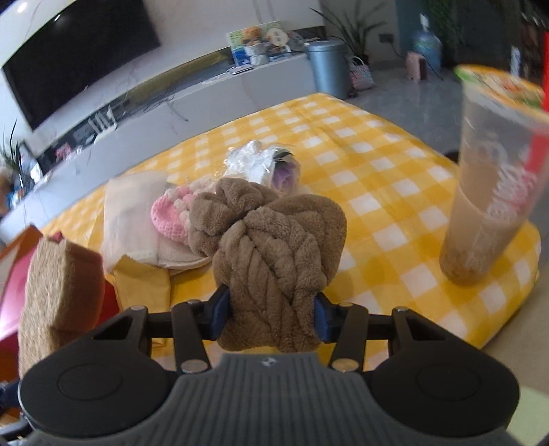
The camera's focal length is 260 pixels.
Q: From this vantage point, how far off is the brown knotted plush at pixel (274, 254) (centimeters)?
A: about 12.7 cm
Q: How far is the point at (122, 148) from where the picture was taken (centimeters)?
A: about 141.9 cm
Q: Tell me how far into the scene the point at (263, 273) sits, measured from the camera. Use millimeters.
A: about 125 mm
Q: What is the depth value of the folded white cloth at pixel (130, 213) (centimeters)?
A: about 27.0 cm
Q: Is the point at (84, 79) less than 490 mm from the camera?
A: nope
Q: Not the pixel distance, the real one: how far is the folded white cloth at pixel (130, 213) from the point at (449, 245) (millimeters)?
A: about 325 mm
